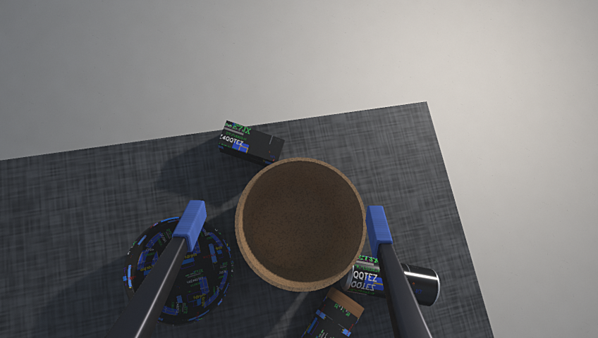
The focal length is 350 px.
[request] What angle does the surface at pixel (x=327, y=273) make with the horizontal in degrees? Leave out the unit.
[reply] 83
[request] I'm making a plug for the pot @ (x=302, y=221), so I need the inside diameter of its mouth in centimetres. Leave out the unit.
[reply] 15.9
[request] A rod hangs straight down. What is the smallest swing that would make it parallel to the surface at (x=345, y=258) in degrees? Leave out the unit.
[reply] 5
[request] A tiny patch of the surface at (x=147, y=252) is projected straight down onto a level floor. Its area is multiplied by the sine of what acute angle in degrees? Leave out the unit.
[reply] 29
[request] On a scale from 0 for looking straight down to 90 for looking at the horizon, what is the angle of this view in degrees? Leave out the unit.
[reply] 15
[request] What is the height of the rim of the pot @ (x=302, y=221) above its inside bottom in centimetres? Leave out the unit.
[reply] 9.1
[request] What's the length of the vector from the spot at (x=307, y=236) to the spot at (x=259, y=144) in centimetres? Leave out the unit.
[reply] 15.6
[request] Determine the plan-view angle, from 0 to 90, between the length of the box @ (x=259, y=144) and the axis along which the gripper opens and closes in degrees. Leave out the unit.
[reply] 15
